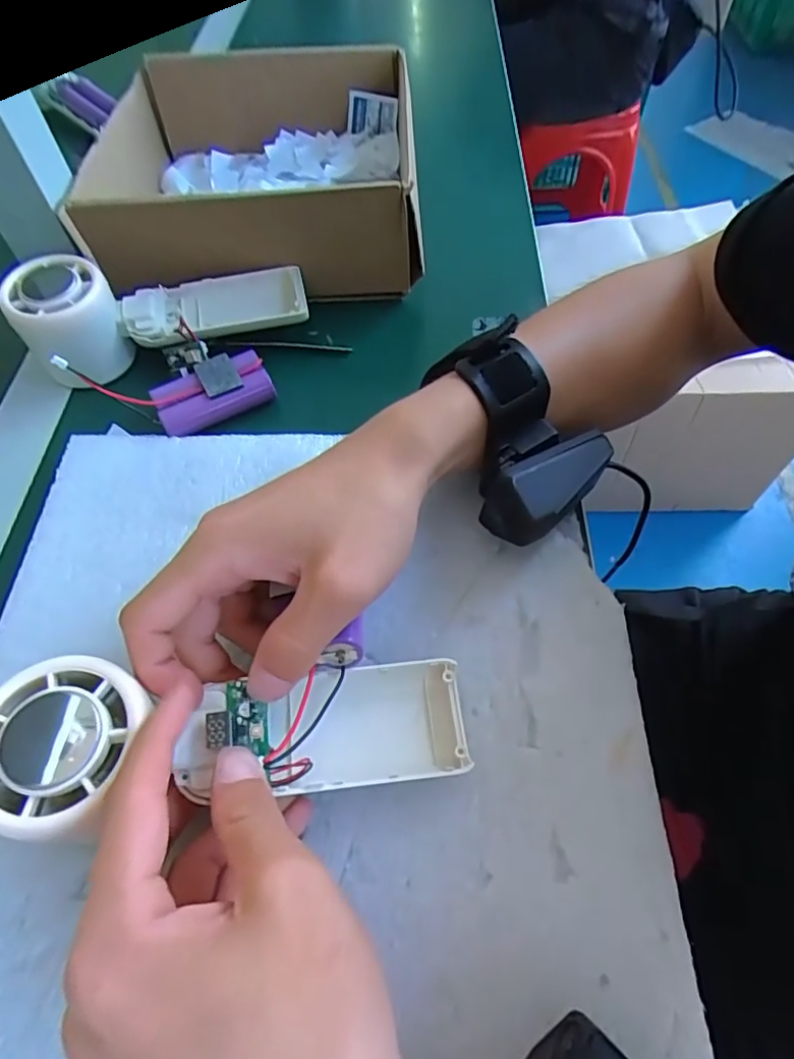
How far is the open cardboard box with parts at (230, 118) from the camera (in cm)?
41.7
